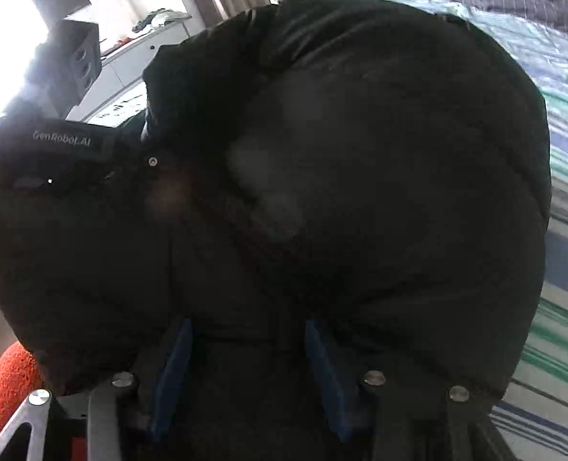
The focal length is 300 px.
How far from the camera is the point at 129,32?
66.21 inches

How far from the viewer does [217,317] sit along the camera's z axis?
4.47 inches

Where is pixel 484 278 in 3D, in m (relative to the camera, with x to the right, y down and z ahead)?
(0.069, 0.015, 0.084)

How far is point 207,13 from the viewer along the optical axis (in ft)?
5.40

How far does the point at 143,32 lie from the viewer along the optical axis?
5.131 ft

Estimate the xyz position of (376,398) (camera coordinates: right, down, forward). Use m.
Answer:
(0.025, 0.043, 0.065)

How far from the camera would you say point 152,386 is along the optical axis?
0.07m

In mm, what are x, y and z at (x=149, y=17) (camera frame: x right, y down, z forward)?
(-909, -1580, 1575)

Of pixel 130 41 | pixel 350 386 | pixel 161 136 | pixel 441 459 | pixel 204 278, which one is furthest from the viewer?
pixel 130 41

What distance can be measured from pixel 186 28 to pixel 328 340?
7.345 ft

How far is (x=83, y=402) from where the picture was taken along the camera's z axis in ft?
0.19

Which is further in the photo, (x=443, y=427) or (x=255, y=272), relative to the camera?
(x=255, y=272)

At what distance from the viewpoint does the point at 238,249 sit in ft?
0.40

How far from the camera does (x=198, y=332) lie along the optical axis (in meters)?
0.11

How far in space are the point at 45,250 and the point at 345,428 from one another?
0.12 metres

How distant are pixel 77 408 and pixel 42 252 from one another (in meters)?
0.07

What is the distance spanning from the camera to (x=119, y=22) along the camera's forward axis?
66.98 inches

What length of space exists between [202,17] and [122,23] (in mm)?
740

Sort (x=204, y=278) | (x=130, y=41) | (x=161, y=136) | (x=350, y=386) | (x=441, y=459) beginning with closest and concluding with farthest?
(x=441, y=459) < (x=350, y=386) < (x=204, y=278) < (x=161, y=136) < (x=130, y=41)

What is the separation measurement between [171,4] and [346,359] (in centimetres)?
234.2

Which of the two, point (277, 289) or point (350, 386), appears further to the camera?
point (277, 289)
